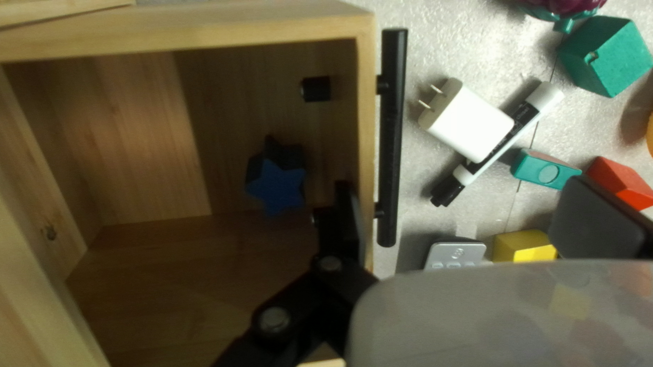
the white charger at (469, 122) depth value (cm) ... 25.7
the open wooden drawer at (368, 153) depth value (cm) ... 12.6
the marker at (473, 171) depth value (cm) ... 28.6
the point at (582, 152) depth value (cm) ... 30.6
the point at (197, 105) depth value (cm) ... 24.3
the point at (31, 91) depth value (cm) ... 21.5
